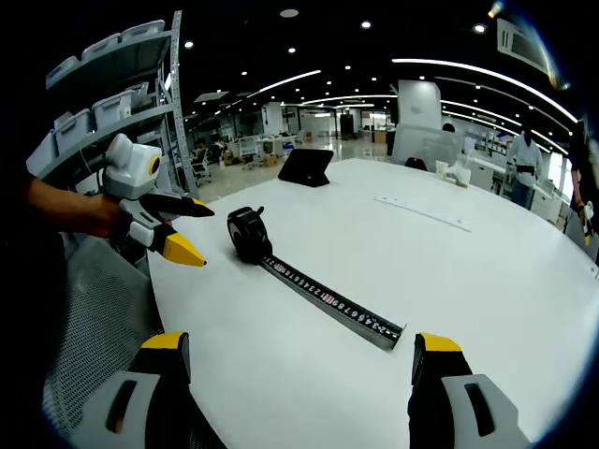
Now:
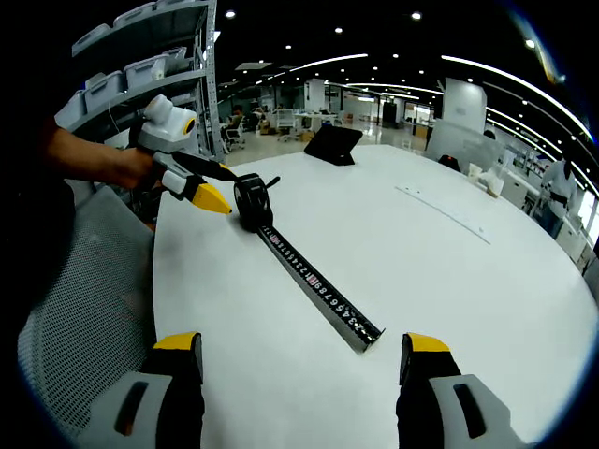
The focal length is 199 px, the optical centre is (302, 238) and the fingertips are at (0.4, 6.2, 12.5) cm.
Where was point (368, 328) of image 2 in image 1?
[390, 328]
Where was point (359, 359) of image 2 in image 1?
[388, 356]
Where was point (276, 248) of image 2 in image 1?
[284, 276]
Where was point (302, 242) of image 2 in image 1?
[306, 264]
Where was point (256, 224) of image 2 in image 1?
[258, 257]
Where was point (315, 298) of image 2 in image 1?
[336, 314]
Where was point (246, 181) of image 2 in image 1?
[242, 215]
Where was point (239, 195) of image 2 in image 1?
[236, 231]
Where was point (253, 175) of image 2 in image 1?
[246, 209]
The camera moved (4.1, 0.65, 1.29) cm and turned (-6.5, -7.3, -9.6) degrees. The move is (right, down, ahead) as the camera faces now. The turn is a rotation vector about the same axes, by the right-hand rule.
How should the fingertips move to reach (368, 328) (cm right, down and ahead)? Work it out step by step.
Same point in image 1: (390, 328)
Lens distortion: too large to triangulate
Estimated depth ≈ 17.4 cm
Right of the camera ≈ 6.5 cm
Down from the camera ≈ 8.9 cm
Offset = (right, down, depth) - fingertips = (6.5, 8.9, 17.4) - (0.4, 6.2, 12.5) = (6.1, 2.7, 4.9) cm
Between the fingers? no
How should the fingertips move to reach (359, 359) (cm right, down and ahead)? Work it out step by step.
Same point in image 1: (388, 356)
Lens distortion: too large to triangulate
Estimated depth ≈ 16.1 cm
Right of the camera ≈ 5.6 cm
Down from the camera ≈ 11.8 cm
Offset = (right, down, depth) - fingertips = (5.6, 11.8, 16.1) - (0.4, 6.2, 12.5) = (5.2, 5.6, 3.6) cm
Between the fingers? no
